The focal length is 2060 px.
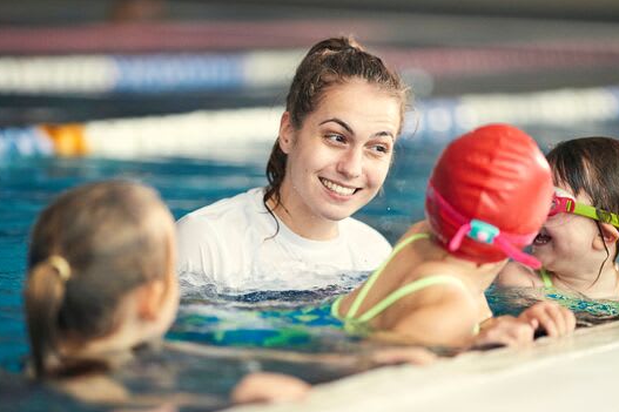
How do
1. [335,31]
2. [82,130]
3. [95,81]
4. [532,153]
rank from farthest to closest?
[335,31] → [95,81] → [82,130] → [532,153]

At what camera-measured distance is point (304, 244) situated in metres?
6.72

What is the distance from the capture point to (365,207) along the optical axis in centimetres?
1077

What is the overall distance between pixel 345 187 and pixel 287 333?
1039 mm

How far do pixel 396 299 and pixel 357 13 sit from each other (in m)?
26.2

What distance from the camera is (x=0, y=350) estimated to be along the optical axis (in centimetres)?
503

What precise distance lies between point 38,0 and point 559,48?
25.1 feet

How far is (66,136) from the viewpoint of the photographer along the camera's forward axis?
551 inches

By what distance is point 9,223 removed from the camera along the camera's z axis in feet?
30.7

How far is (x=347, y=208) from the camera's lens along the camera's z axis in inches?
251

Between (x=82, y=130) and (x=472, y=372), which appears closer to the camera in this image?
(x=472, y=372)

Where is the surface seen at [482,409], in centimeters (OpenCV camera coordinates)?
(36, 43, 435)

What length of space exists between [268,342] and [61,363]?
1.18 m

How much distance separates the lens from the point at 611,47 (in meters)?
26.1

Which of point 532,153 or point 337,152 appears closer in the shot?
point 532,153

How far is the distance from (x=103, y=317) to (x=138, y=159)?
9.52 meters

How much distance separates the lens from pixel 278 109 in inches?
687

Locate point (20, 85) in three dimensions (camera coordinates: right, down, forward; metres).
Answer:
(-2.53, -1.06, 18.04)

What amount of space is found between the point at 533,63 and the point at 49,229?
66.0 feet

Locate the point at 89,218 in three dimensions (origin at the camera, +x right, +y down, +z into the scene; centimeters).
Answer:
(-43, 3, 399)

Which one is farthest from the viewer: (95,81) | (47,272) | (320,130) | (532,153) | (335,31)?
(335,31)

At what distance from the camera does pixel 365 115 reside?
6.20m
